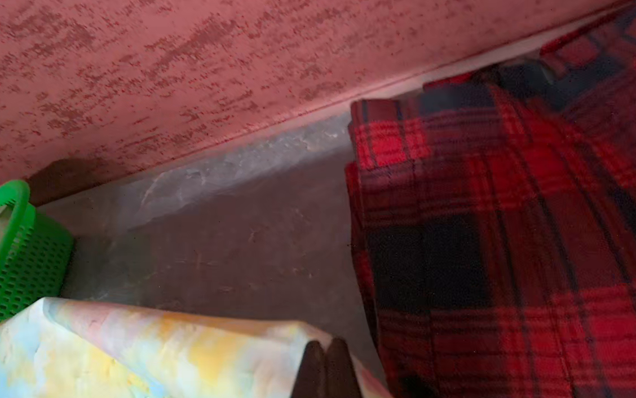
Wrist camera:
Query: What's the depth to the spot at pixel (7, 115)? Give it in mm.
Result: 461
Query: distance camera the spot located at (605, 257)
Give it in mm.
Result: 165
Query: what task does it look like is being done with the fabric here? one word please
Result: folding
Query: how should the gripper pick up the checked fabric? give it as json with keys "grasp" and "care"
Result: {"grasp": "pinch a folded edge", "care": "lift slowly so the folds stay together"}
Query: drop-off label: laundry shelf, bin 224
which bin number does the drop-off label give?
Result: bin 224
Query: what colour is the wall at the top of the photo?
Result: the wall is a pinkish red.
